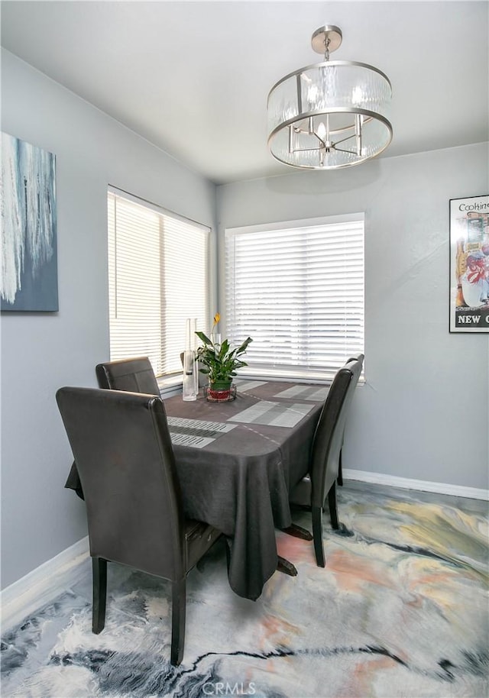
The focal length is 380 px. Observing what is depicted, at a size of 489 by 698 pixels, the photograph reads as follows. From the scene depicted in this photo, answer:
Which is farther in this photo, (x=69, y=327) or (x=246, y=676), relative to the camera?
(x=69, y=327)

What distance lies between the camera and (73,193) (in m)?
2.13

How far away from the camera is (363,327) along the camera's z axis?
10.4ft

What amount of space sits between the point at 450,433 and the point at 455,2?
257 centimetres

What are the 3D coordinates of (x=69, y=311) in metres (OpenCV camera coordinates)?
(-0.97, -0.21, 2.12)

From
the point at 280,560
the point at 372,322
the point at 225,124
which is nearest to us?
the point at 280,560

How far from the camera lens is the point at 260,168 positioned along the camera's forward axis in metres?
3.21

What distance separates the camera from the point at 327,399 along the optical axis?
6.25ft

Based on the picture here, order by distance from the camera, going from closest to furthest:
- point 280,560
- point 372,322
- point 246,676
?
point 246,676 → point 280,560 → point 372,322

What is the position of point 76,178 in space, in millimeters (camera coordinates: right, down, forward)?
(-943, -955, 2137)

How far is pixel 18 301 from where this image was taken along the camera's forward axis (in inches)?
71.2

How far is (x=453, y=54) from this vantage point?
5.98 feet

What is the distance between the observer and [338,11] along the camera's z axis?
5.08ft

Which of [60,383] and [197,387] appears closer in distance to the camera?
[60,383]

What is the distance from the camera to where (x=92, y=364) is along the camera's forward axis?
228cm

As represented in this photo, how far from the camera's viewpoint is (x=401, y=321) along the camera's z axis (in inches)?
119

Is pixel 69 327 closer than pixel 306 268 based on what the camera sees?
Yes

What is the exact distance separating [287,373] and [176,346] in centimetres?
104

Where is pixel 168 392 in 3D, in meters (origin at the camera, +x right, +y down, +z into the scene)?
(-0.59, 0.34, 2.94)

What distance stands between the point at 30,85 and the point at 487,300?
3.09 metres

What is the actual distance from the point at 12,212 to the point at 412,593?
261 cm

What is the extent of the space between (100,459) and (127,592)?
930 mm

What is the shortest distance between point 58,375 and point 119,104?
5.24ft
